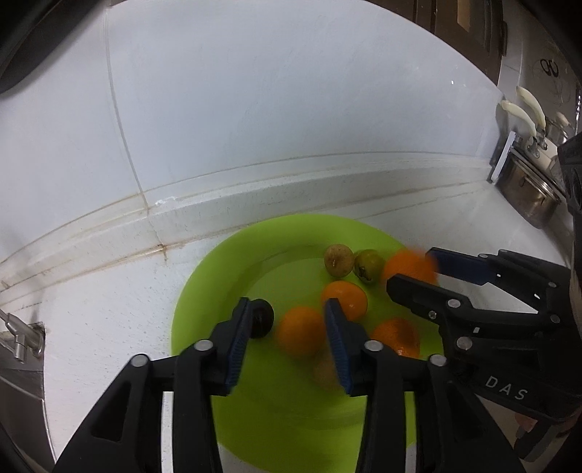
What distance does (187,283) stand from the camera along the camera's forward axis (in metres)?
0.160

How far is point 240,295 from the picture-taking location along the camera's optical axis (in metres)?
0.171

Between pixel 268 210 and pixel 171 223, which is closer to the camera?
pixel 171 223

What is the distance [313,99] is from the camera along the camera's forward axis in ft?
0.568

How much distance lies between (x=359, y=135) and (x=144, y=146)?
21.8 centimetres

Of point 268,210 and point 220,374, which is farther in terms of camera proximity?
point 268,210

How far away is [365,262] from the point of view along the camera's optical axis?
0.173 metres

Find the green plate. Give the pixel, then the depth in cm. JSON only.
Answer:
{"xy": [203, 287], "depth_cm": 16.2}

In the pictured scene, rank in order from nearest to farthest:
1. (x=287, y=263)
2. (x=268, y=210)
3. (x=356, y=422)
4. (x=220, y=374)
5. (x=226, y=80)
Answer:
(x=220, y=374), (x=356, y=422), (x=226, y=80), (x=287, y=263), (x=268, y=210)

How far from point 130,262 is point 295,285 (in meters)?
0.176

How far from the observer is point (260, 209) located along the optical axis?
0.228 m

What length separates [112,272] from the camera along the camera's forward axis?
0.185 meters

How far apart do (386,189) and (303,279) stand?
18.6 centimetres

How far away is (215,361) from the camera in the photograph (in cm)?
7.1

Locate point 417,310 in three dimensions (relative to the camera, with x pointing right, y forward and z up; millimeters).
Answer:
(70, 102, -34)

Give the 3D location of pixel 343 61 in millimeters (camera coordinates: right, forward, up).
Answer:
(52, 149, 171)

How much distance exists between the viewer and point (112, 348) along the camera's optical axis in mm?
133

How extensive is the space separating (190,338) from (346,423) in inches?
4.67
